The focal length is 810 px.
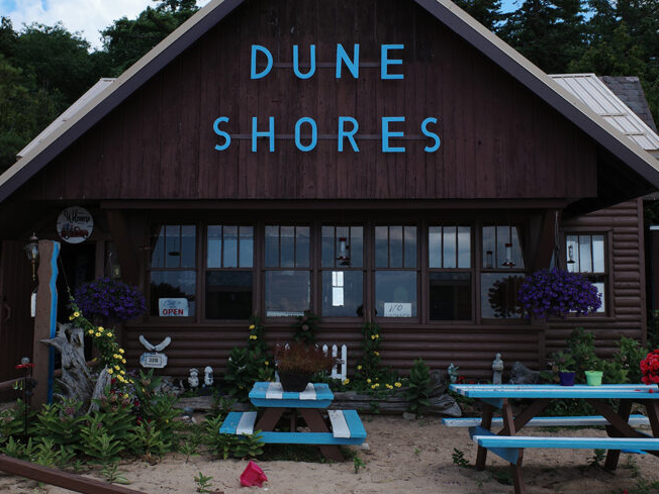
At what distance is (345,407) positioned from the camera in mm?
10962

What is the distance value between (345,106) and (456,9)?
1.89 meters

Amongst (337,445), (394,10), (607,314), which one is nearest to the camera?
(337,445)

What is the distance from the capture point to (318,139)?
10.6 meters

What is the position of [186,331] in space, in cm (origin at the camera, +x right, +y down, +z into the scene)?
(-206, 122, 1164)

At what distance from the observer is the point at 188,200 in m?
10.8

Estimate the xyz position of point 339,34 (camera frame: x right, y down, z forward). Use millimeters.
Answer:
(129, -2851, 10706)

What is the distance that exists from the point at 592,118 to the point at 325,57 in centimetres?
353

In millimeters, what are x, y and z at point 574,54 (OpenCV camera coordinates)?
(10282, -8101, 33569)

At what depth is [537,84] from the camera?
10.1 metres

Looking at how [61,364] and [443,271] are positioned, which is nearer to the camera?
[61,364]

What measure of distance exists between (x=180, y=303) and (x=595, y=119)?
6.25 meters

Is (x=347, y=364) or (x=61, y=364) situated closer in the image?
(x=61, y=364)

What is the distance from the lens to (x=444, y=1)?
404 inches

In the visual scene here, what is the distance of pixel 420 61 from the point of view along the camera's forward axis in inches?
420

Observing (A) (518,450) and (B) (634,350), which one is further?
(B) (634,350)

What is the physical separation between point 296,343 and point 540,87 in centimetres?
464

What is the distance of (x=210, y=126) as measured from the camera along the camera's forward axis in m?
10.6

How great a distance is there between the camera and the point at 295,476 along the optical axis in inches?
310

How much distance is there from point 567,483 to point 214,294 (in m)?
5.79

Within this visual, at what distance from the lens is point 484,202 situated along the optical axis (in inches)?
427

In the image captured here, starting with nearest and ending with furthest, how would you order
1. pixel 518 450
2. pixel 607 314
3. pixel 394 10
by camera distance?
1. pixel 518 450
2. pixel 394 10
3. pixel 607 314

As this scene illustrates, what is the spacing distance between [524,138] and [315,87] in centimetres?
283
